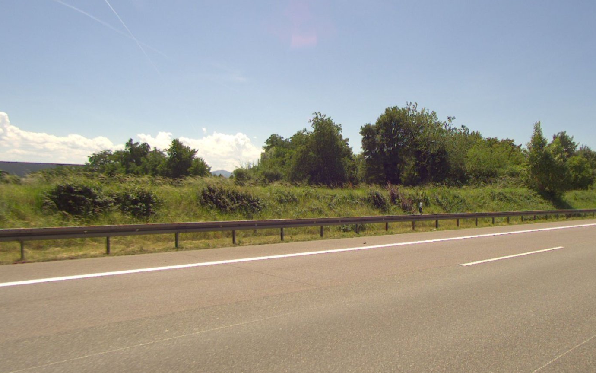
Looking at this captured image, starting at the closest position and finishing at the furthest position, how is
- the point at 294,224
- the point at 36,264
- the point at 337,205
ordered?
the point at 36,264 < the point at 294,224 < the point at 337,205

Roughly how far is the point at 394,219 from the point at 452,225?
476 centimetres

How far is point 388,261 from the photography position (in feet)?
33.1

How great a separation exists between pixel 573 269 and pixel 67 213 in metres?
14.5

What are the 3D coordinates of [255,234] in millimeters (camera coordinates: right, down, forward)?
(-1535, 1679, 15519)

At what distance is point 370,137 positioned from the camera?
6002 centimetres

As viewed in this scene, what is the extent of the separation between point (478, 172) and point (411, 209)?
29985mm

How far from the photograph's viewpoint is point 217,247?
43.3ft

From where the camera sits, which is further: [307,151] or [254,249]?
[307,151]

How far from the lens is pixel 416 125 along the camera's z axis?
5695 centimetres

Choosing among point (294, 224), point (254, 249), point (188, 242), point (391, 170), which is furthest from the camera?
point (391, 170)

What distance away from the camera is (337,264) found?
9526mm

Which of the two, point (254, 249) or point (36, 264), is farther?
point (254, 249)

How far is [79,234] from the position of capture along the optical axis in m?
11.5

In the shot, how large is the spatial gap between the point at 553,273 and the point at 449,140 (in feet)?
158

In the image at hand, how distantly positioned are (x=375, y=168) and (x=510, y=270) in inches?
2025

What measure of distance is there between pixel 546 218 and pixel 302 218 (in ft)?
62.6

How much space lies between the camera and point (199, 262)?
10.5 metres

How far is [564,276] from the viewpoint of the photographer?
793 cm

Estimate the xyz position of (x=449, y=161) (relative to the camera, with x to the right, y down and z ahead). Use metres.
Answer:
(19.41, -3.04, 54.12)

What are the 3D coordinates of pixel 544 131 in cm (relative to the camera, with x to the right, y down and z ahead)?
(2411, -519, 4089)

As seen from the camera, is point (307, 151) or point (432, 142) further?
point (307, 151)

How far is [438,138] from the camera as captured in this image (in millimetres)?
54139
